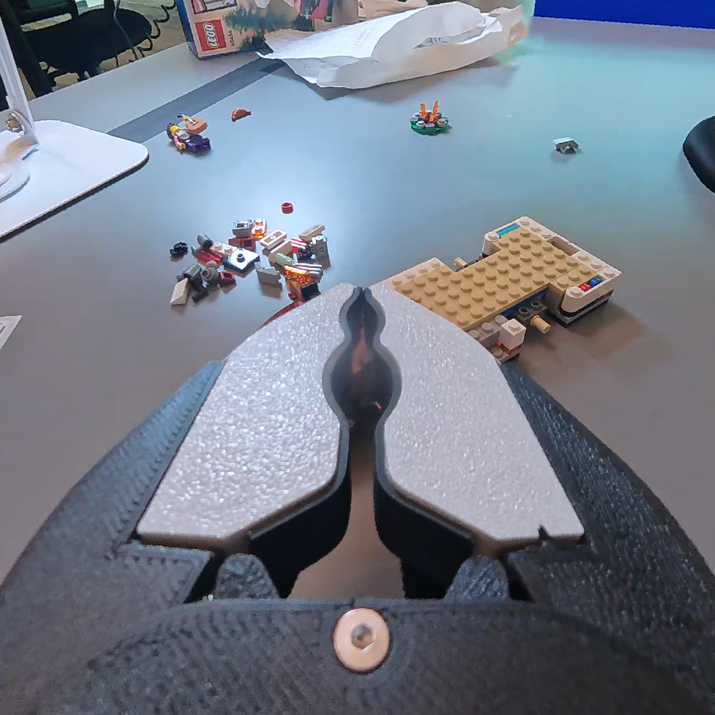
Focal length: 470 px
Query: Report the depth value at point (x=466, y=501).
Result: Around 0.071 metres.
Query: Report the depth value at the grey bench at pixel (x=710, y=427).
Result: Around 0.191 metres.
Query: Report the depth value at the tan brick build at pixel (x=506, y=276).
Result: Around 0.229 metres.
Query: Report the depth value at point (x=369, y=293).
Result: Around 0.118 metres.
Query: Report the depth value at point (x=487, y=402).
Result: Around 0.087 metres.
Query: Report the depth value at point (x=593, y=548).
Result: Around 0.065 metres.
